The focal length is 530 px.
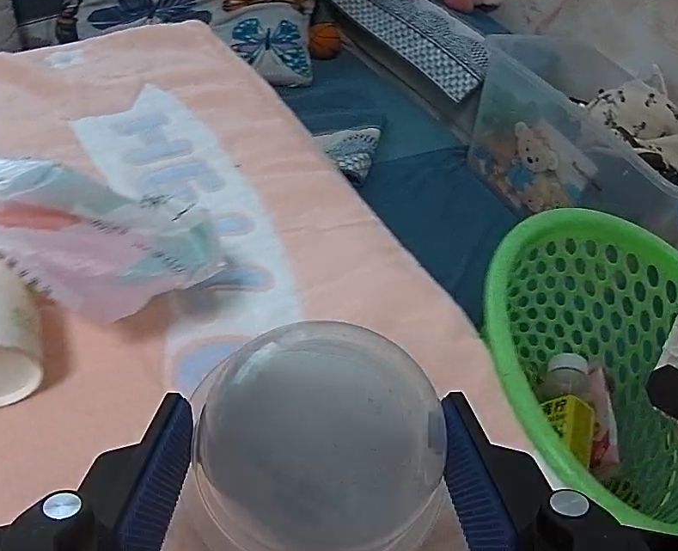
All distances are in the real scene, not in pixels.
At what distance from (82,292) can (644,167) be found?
2.228 ft

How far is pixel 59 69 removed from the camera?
0.413m

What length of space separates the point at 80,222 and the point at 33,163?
4.2cm

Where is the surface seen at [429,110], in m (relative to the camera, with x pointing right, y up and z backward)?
(0.195, 0.351, -1.083)

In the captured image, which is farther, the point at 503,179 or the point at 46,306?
the point at 503,179

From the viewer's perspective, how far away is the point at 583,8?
90.7 cm

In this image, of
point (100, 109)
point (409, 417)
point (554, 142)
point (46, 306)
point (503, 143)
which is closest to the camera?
point (409, 417)

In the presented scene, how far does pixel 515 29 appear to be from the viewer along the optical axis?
1.077 m

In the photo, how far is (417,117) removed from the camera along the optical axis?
1.065m

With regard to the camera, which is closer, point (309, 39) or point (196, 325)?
point (196, 325)

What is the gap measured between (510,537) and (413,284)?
0.243 m

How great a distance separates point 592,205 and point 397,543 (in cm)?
74.7

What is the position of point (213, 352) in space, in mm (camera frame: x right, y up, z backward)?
(-63, -39, -259)

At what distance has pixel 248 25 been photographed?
1030 millimetres

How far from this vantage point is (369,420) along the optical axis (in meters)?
0.128

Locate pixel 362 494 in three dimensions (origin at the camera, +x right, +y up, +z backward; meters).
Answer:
(0.006, -0.051, -0.116)

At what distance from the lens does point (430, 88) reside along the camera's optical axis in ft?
3.456

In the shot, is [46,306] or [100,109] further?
[100,109]

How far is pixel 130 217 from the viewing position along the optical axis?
22.2 cm

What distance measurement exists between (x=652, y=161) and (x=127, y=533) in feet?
2.735

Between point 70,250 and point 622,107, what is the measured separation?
0.816 meters

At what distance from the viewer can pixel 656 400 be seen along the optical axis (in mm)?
189

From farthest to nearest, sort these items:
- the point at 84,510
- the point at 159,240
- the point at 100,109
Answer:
1. the point at 100,109
2. the point at 159,240
3. the point at 84,510
